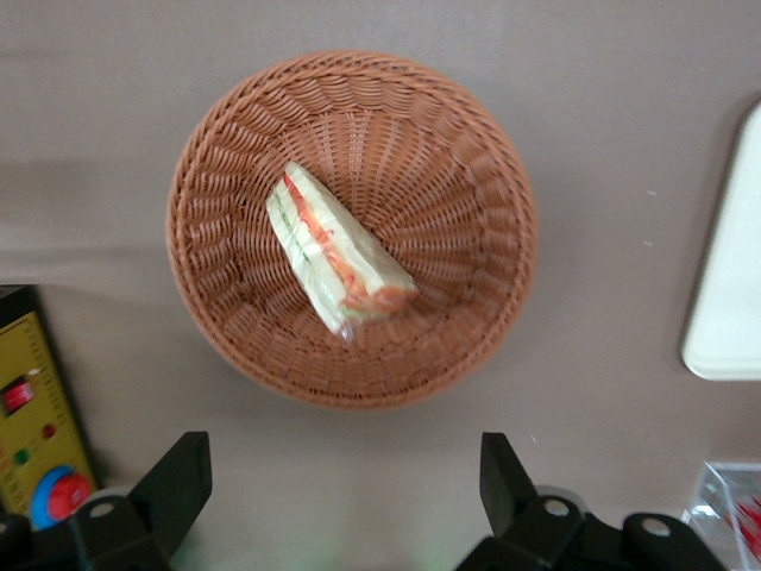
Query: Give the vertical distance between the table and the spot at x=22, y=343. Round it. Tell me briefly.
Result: It's 4 centimetres up.
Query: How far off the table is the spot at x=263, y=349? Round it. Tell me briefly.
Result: It's 4 centimetres up.
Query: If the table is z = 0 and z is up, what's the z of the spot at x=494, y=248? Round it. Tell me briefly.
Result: Its height is 3 centimetres.
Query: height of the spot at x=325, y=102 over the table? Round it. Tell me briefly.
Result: It's 2 centimetres up.
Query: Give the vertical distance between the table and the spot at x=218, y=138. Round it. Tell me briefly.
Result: Its height is 5 centimetres.
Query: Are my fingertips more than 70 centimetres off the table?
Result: no
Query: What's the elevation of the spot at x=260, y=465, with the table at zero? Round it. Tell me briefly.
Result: It's 0 centimetres up.
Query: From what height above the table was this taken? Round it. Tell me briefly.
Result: It's 40 centimetres up.
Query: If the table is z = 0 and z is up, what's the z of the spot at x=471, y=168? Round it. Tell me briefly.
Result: It's 2 centimetres up.
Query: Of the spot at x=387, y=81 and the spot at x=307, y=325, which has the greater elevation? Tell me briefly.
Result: It's the spot at x=387, y=81.
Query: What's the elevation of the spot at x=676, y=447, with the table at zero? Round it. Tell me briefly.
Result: Its height is 0 centimetres.
